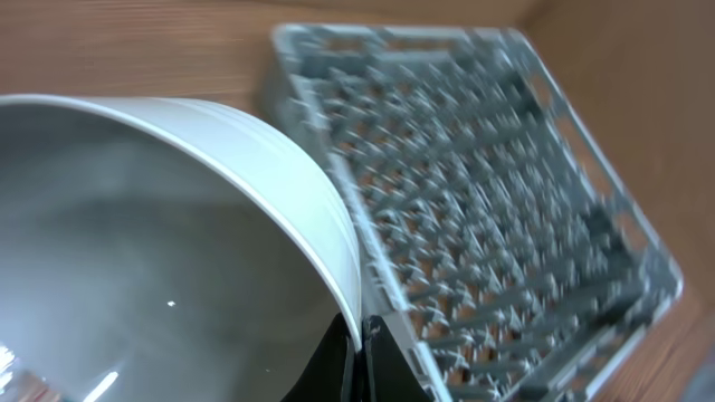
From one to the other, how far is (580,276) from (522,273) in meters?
0.123

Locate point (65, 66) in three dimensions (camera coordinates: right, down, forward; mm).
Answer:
(-307, -143, 377)

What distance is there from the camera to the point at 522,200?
596 mm

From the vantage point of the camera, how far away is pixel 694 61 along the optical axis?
67.0 cm

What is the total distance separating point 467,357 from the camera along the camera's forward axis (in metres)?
0.433

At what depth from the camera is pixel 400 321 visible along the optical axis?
12.44 inches

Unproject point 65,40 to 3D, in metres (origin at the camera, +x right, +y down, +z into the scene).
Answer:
(-0.316, -0.175, 0.388)

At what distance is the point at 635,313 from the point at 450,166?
0.332 m

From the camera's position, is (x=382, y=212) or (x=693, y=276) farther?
(x=693, y=276)

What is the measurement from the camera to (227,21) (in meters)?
0.498

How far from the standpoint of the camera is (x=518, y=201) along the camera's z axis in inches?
23.32

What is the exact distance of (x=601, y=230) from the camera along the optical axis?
2.023 ft

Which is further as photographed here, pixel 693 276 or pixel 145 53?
pixel 693 276

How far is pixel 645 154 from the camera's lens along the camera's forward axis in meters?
0.764

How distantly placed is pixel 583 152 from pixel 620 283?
9.20 inches

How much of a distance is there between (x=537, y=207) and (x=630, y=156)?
356mm

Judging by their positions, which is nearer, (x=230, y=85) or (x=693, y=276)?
(x=230, y=85)
